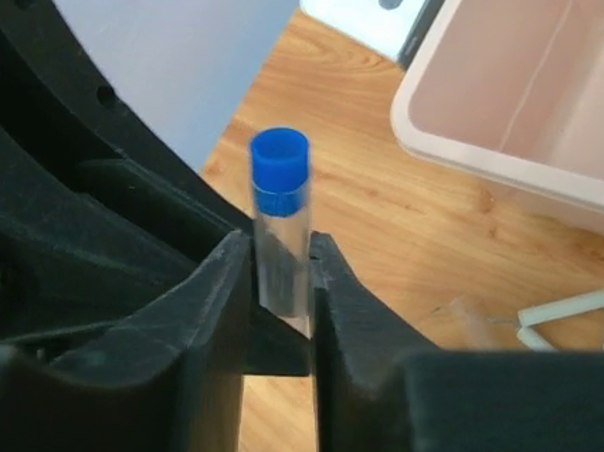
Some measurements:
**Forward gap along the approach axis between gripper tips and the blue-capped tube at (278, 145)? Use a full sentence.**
For the fingertips to be even with the blue-capped tube, the arm must advance 5 millimetres.

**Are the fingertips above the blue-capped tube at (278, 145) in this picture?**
No.

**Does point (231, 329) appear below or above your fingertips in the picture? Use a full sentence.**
Point (231, 329) appears below the fingertips in the picture.

